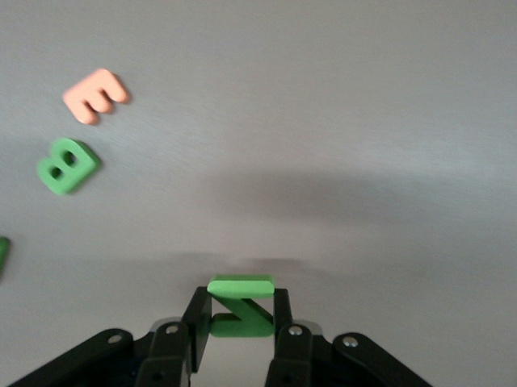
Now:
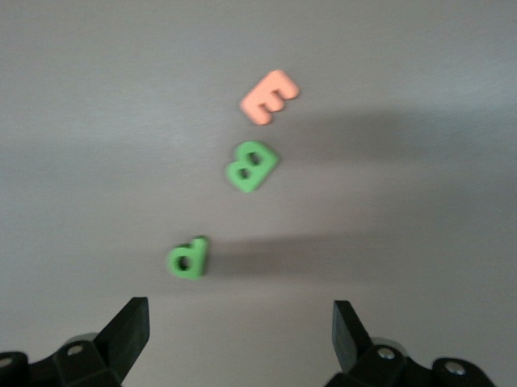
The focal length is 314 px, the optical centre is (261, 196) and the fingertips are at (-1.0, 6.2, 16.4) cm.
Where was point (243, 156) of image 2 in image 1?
[57, 154]
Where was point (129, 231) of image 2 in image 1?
out of view
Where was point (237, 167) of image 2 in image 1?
[49, 164]
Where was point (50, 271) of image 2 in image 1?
out of view
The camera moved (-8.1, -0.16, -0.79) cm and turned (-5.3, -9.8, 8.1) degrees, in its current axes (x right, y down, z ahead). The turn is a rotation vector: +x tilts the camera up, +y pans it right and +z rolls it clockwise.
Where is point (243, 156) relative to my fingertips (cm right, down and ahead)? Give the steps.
Same point in image 1: (57, 154)
Lens distortion: small
Corrected for the turn = (57, 154) rotated by (5.3, 9.8, -8.1) degrees = (119, 153)
Shift in x = 119 − 243 = -124 px
Pixels from centre = 119 − 261 = -142 px
Depth = (focal length × move right − pixels from centre × move ahead) / shift = (314 × (-8.1) − (-142) × (-0.79)) / (-124) = (-2543.4 − 112.18) / (-124) = -2655.58 / (-124) = 21.4 cm
Right of the camera = (x − centre x) × depth / focal length = (243 − 261) × 21.4 / 314 = -1.2 cm
Down from the camera = (y − centre y) × depth / focal length = (156 − 196) × 21.4 / 314 = -2.7 cm
Offset = (right, down, depth) − fingertips = (-1.2, -2.7, 21.4) − (-1.0, 6.2, 16.4) = (-0.2, -8.9, 5.0) cm
Between the fingers? no
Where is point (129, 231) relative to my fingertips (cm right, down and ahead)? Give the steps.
Same point in image 1: out of view, so can't triangulate
Depth by eye ≈ 23.1 cm
Right of the camera = (x − centre x) × depth / focal length = (129 − 261) × 23.1 / 314 = -9.7 cm
Down from the camera = (y − centre y) × depth / focal length = (231 − 196) × 23.1 / 314 = 2.6 cm
Offset = (right, down, depth) − fingertips = (-9.7, 2.6, 23.1) − (-1.0, 6.2, 16.4) = (-8.7, -3.6, 6.7) cm
Between the fingers? no
